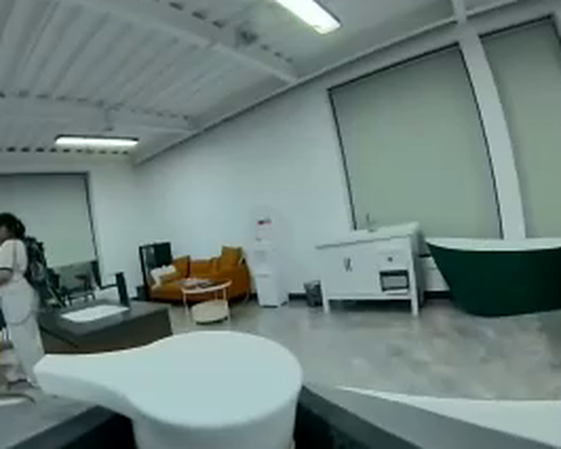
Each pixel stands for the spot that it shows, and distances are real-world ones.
1. How long would a straight line from the point at (222, 209) to the point at (136, 216) be?
The estimated distance from the point at (136, 216) to the point at (222, 209) is 2.08 meters.
2. How long would a straight line from the point at (441, 55) to the point at (479, 277) be?
The estimated distance from the point at (479, 277) to the point at (441, 55) is 2.26 meters.
3. How long would a straight line from the point at (300, 135) to the point at (368, 81) be?
The estimated distance from the point at (368, 81) to the point at (300, 135) is 1.04 meters.
4. Estimate how far from the lens the point at (300, 135) is.
The estimated depth of the point at (300, 135) from the camera is 4.00 meters.
